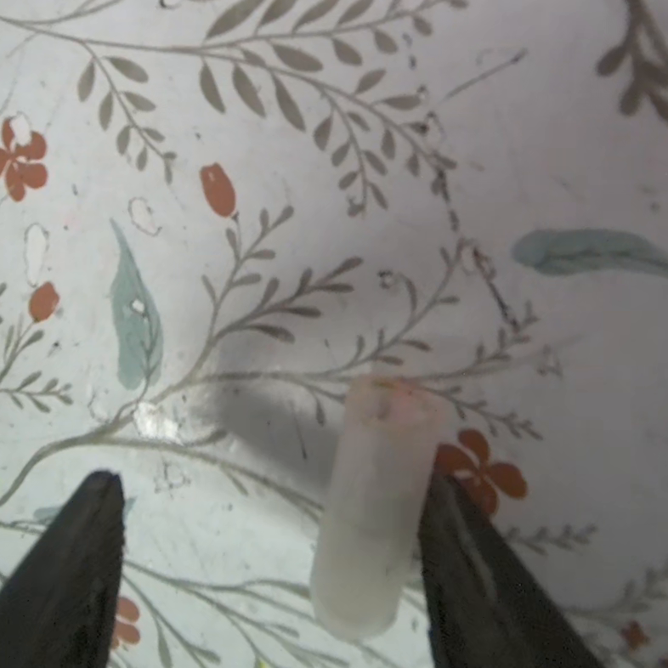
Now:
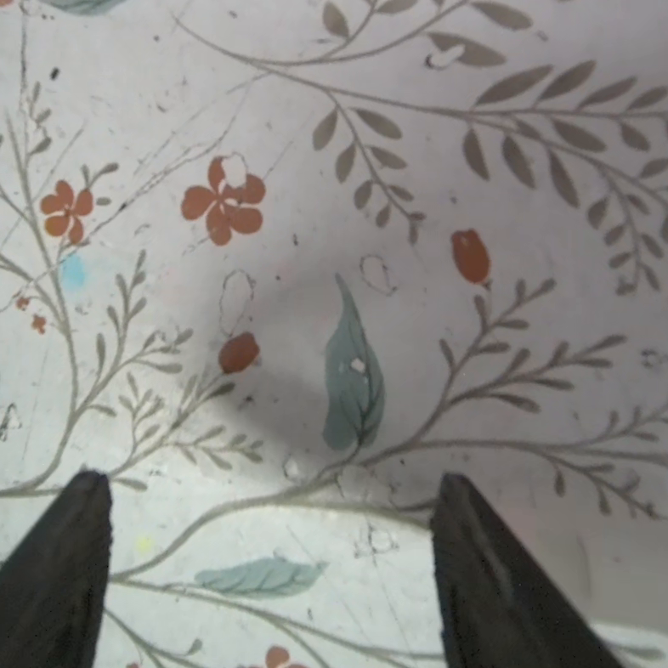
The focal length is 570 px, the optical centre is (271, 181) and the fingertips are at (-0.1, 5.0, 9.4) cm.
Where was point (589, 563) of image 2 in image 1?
[355, 496]
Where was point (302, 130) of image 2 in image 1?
[68, 84]
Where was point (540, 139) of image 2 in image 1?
[264, 66]
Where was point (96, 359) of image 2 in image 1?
out of view
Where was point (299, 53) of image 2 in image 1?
[58, 11]
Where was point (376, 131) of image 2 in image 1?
[127, 76]
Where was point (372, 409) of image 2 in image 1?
[154, 347]
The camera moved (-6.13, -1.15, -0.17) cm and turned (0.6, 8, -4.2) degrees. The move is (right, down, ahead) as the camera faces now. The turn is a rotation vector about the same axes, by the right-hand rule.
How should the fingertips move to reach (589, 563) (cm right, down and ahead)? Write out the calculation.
In image 1: (355, 496)
Lens distortion: small
Without the rotation = (355, 496) rotated by (-0.6, -8, 4.2) degrees = (252, 504)
Parallax in x = 252 - 589 = -337 px
Pixels from centre = 252 - 271 = -19 px
Depth = (focal length * move right - pixels from centre * move ahead) / parallax = (570 * (-6.13) - (-19) * (-0.17)) / (-337) = (-3494.1 - 3.23) / (-337) = -3497.33 / (-337) = 10.4 cm
Right of the camera ≈ 5.8 cm
Down from the camera ≈ 6.6 cm
Offset = (right, down, depth) - fingertips = (5.8, 6.6, 10.4) - (-0.1, 5.0, 9.4) = (5.9, 1.6, 1.0) cm
Between the fingers? no
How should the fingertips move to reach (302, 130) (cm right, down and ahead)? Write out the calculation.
In image 1: (68, 84)
Lens distortion: small
Without the rotation = (68, 84) rotated by (-0.6, -8, 4.2) degrees = (-18, 66)
Parallax in x = -18 - 302 = -320 px
Pixels from centre = -18 - 271 = -289 px
Depth = (focal length * move right - pixels from centre * move ahead) / parallax = (570 * (-6.13) - (-289) * (-0.17)) / (-320) = (-3494.1 - 49.13) / (-320) = -3543.23 / (-320) = 11.1 cm
Right of the camera = (x - centre x) * depth / focal length = (302 - 271) * 11.1 / 570 = 0.6 cm
Down from the camera = (y - centre y) * depth / focal length = (130 - 181) * 11.1 / 570 = -1.0 cm
Offset = (right, down, depth) - fingertips = (0.6, -1.0, 11.1) - (-0.1, 5.0, 9.4) = (0.7, -6.0, 1.7) cm
Between the fingers? no
